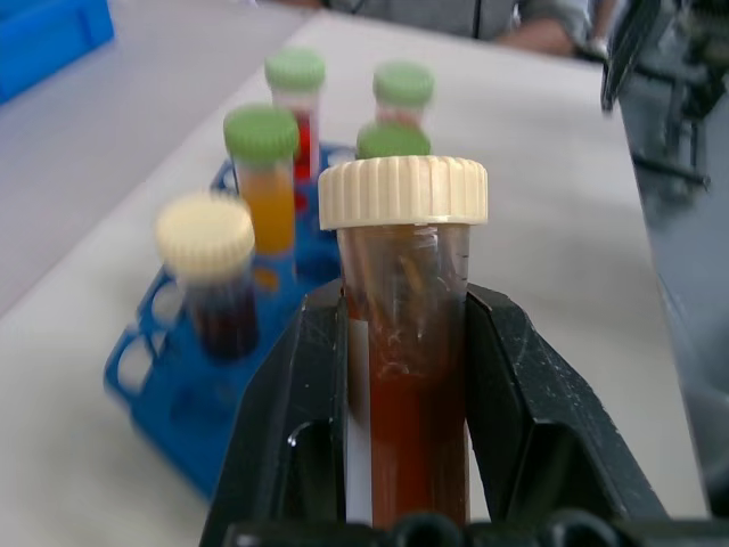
Is the surface at (x=603, y=192) nearer to the camera than the cream cap at (x=403, y=194), or the other way round? The cream cap at (x=403, y=194), by the look of it.
Given the surface at (x=311, y=58) and the surface at (x=611, y=206), return the one farther from the camera. The surface at (x=611, y=206) lies farther out.
The surface at (x=256, y=326) — depth? That's 0.204 m.
distance from camera to the surface at (x=525, y=350)? 0.069 m or so.
Distance between the cream cap at (x=403, y=194) and the surface at (x=43, y=283) please Best guess: 0.286 m.
The surface at (x=150, y=450) or the surface at (x=43, y=283): which one is nearer the camera? The closer one is the surface at (x=150, y=450).
